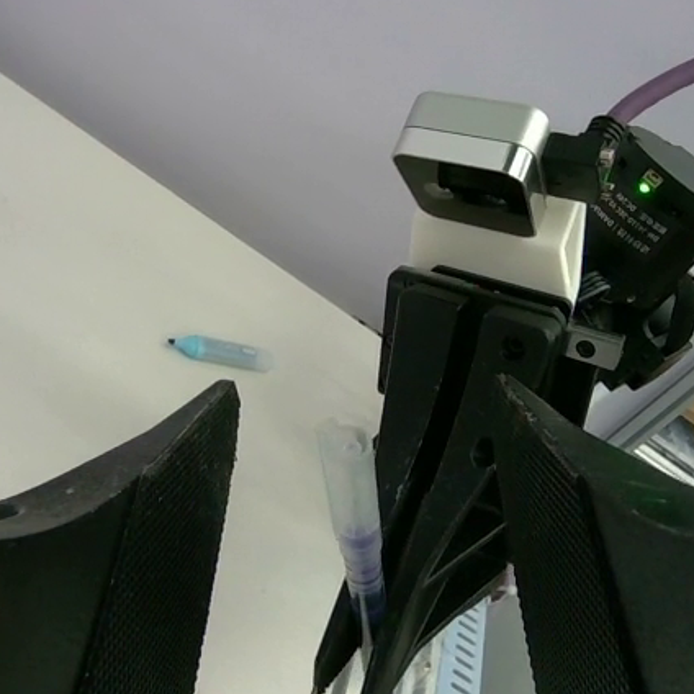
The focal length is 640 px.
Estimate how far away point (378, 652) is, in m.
0.18
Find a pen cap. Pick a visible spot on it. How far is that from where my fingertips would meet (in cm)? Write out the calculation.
Where the fingertips would meet: at (360, 392), depth ~ 14.9 cm
Pen cap: at (346, 447), depth ~ 13.9 cm
Forward = object depth - fingertip depth = 13.9 - 14.9 = -1.0 cm
Right of the fingertips ~ -0.3 cm
Down from the fingertips ~ 1.1 cm
Straight-line distance = sqrt(forward**2 + right**2 + down**2) = sqrt((-1.0)**2 + (-0.3)**2 + 1.1**2) = 1.5 cm
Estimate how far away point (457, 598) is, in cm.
21.1
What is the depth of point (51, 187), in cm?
64.2
